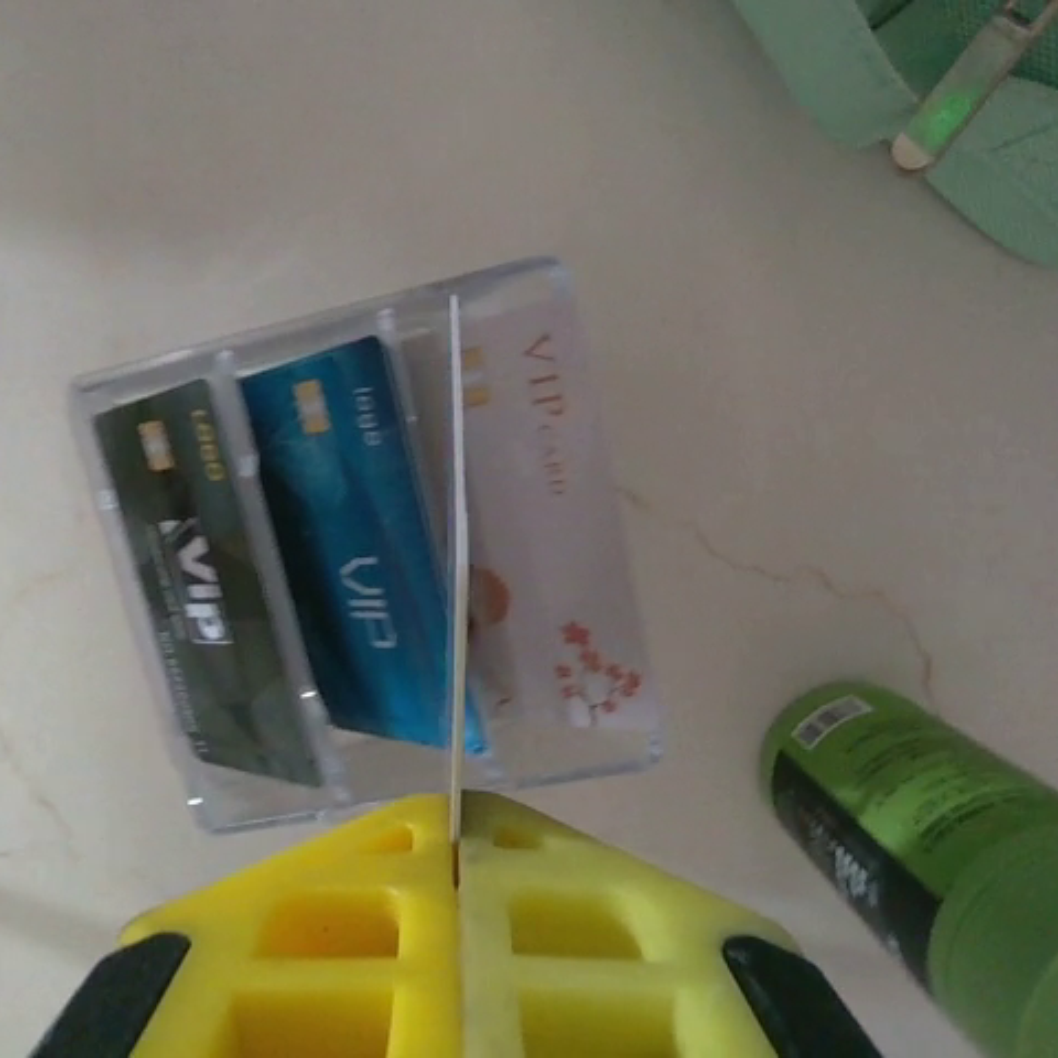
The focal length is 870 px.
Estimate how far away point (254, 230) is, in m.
0.214
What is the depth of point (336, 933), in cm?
7.2
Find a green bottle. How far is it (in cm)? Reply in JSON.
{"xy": [1008, 893], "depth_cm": 15.2}
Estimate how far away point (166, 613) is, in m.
0.212
